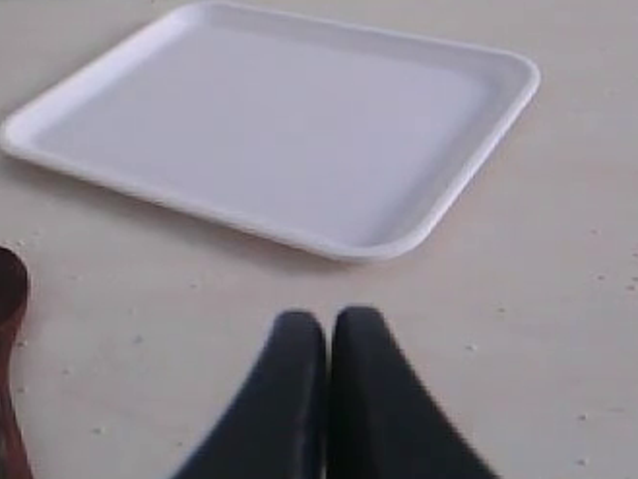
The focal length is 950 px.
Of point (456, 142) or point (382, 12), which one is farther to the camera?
point (382, 12)

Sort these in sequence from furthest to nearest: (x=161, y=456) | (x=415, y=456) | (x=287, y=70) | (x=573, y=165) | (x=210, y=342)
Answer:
(x=287, y=70)
(x=573, y=165)
(x=210, y=342)
(x=161, y=456)
(x=415, y=456)

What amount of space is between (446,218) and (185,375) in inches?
5.59

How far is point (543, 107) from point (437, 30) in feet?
0.373

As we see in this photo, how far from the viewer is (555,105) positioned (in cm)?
51.4

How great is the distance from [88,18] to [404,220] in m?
0.334

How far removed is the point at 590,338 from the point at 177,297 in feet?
0.572

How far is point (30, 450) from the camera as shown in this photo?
14.52 inches

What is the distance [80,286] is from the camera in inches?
17.27

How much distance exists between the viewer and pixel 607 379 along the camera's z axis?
1.196 ft

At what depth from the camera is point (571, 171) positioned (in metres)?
0.466

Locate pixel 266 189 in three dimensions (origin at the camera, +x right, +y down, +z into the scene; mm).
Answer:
(-26, -25, 477)

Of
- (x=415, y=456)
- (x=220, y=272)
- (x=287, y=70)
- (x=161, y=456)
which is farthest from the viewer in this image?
(x=287, y=70)

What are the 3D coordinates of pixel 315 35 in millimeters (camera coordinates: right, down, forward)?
(-3, -129, 597)

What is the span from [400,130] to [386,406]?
0.419 metres

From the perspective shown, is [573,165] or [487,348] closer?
[487,348]

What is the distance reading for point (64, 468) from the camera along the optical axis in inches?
14.20

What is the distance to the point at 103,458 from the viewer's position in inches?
14.24

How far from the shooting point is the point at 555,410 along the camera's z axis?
0.356 m

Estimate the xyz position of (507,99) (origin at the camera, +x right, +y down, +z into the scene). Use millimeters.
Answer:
(102, -76, 514)

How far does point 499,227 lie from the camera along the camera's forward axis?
438 millimetres

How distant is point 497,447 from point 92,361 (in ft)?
0.544
